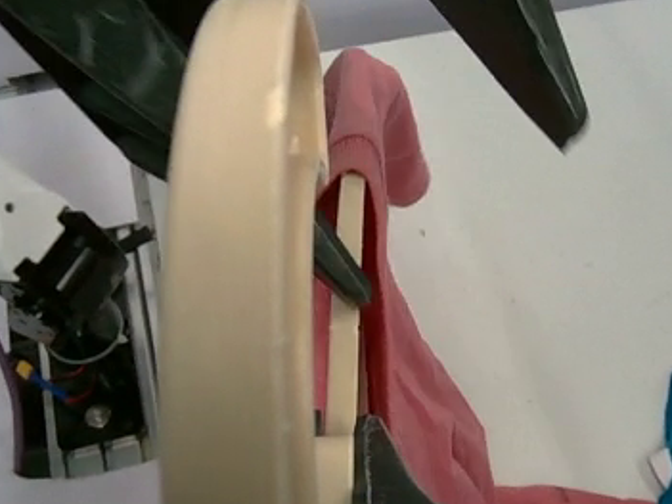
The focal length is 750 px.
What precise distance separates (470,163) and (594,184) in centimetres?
12.2

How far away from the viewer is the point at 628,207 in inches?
28.07

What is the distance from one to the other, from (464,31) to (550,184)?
57.6 cm

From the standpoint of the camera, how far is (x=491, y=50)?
0.588ft

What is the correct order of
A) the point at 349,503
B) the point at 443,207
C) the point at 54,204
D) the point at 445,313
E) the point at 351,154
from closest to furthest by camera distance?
the point at 349,503, the point at 351,154, the point at 54,204, the point at 445,313, the point at 443,207

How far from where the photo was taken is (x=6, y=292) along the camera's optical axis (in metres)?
0.53

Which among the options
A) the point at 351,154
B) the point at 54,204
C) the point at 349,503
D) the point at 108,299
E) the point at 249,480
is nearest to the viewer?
the point at 249,480

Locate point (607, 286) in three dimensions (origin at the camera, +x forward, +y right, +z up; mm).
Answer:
(665, 245, -31)

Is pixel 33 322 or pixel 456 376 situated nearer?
pixel 33 322

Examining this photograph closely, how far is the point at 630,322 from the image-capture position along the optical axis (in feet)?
2.11

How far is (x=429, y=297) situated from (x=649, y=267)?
0.21 m

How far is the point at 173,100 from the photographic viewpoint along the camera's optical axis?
149mm

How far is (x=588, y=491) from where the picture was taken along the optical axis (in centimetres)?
55.9

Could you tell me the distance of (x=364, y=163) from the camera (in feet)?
0.67

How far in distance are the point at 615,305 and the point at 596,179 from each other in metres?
0.14

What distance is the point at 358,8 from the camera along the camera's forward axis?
2.750 feet

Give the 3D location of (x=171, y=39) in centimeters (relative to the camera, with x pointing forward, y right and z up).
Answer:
(14.7, -3.0, 3.9)

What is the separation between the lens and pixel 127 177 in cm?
74.6

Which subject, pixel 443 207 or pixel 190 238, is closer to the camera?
pixel 190 238

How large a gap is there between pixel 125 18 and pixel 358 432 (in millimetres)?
85

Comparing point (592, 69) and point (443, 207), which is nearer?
point (443, 207)

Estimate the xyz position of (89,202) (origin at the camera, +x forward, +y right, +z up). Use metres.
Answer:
(0.730, -0.232, 0.045)

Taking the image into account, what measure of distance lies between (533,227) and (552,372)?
0.15 m
